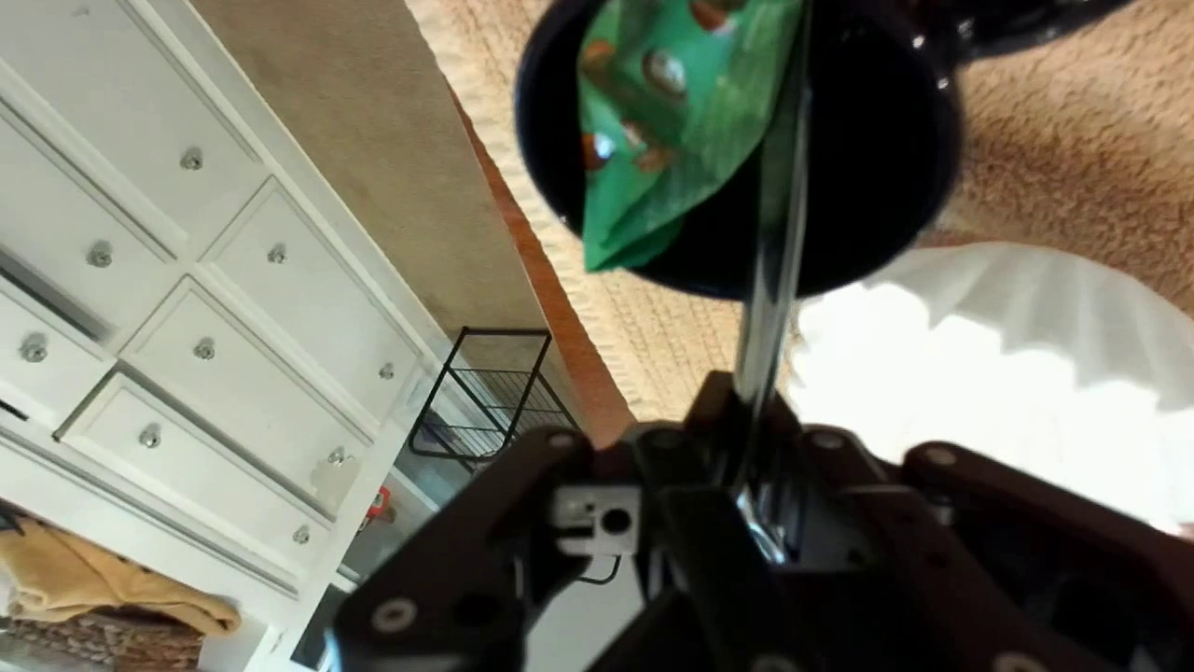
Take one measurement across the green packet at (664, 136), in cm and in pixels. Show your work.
True size ~ 3.4 cm
Endpoints: (583, 136), (762, 136)
Size in pixels = 762 - 583 = 179 px
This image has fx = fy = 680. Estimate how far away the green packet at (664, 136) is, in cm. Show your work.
Depth = focal length * true size / size in pixels = 680 * 3.4 / 179 = 12.9 cm
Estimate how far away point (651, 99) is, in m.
0.128
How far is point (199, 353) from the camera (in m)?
1.326
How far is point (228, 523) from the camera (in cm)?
137.5
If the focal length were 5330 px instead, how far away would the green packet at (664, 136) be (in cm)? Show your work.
Depth = focal length * true size / size in pixels = 5330 * 3.4 / 179 = 101.2 cm
